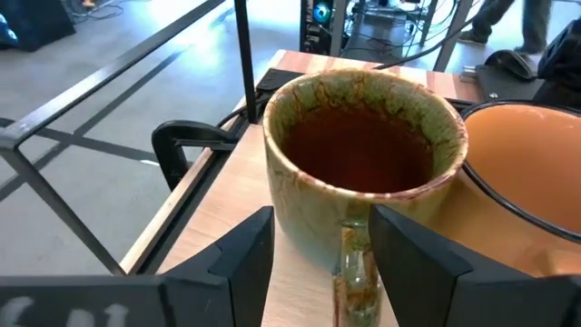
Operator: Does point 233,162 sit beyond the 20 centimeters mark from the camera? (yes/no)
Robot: Yes
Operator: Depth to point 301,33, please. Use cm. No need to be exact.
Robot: Estimated at 213 centimeters.
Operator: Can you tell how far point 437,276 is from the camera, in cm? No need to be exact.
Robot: Depth: 6 centimeters.
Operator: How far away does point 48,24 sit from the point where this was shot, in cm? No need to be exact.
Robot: I'd say 226 centimeters.
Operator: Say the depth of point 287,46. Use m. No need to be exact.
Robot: Roughly 2.39 meters.
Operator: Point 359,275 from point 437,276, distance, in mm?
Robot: Roughly 42 millimeters.
